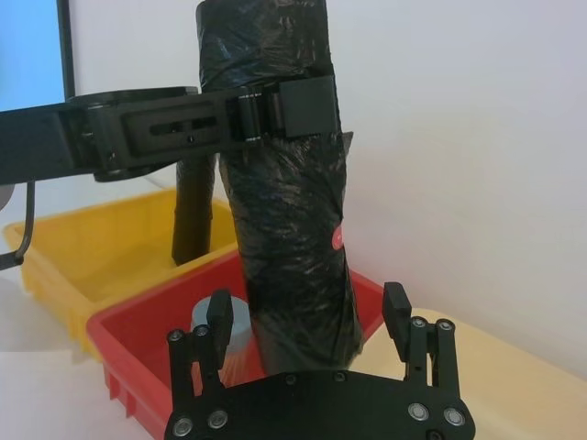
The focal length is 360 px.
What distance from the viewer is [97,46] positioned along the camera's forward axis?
699 mm

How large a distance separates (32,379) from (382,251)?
1.205 feet

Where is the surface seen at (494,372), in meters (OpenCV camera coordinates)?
(0.180, 0.138, 0.322)

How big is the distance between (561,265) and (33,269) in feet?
1.60

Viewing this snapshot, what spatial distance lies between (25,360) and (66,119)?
0.31 meters

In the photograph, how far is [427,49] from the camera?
351 mm

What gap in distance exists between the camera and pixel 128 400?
27.7 centimetres

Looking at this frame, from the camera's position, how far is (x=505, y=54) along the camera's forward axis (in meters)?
0.31

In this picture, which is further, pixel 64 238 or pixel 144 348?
pixel 64 238

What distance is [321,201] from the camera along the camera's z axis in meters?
0.14

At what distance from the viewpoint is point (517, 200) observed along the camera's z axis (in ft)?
1.11

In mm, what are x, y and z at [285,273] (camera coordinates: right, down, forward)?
(-4, 22, 145)

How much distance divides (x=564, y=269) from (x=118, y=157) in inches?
15.02

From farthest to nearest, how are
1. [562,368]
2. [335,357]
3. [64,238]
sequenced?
[64,238] → [562,368] → [335,357]

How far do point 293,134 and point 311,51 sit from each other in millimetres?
32

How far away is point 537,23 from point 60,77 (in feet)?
2.90

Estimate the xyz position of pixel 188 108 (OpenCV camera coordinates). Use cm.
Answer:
(-3.1, -3.3, 10.6)

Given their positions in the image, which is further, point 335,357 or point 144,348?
point 144,348

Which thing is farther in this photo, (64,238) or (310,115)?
(64,238)

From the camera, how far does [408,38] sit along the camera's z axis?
0.36m

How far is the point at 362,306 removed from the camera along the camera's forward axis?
1.285 feet

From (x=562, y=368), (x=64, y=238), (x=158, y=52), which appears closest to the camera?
(x=562, y=368)

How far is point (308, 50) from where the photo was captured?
0.13 metres
